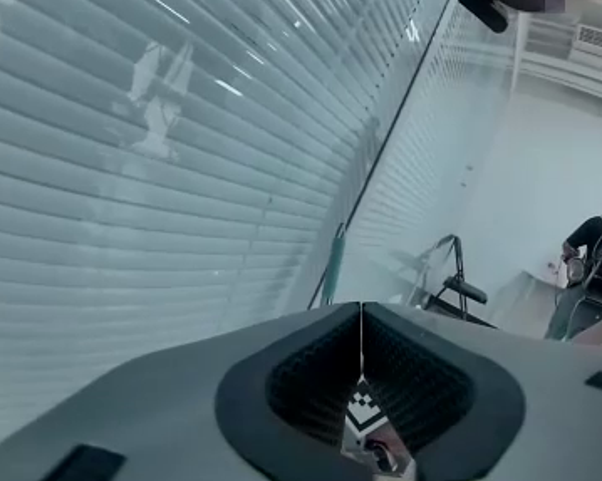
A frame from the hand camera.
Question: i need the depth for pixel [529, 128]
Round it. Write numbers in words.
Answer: One hundred sixty-four centimetres

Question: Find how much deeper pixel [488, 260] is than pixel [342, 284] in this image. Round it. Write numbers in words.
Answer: One hundred thirty-nine centimetres

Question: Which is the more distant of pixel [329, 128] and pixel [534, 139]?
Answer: Pixel [534, 139]

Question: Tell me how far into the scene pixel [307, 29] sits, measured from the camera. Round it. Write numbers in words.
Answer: Twenty centimetres

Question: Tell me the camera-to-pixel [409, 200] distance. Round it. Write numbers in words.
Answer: Sixty-three centimetres

